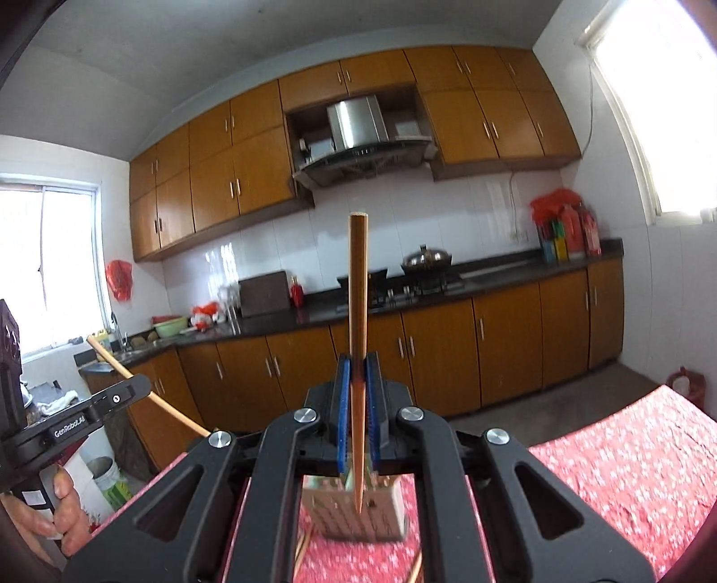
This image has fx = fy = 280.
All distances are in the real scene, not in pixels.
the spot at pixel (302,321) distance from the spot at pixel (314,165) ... 0.90 meters
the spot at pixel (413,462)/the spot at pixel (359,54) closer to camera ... the spot at pixel (413,462)
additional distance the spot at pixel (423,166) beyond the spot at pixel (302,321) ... 0.32 meters
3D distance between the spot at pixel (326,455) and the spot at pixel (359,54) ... 2.17 meters
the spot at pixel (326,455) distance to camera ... 0.07 meters
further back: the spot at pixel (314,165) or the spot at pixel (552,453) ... the spot at pixel (314,165)
